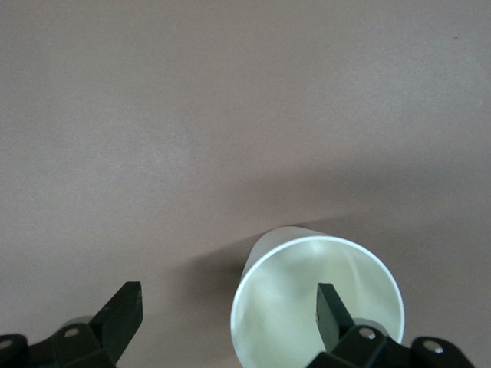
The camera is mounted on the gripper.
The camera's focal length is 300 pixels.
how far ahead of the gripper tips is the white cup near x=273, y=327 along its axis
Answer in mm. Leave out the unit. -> 17
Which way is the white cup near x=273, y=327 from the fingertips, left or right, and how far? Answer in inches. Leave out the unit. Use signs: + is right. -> 1
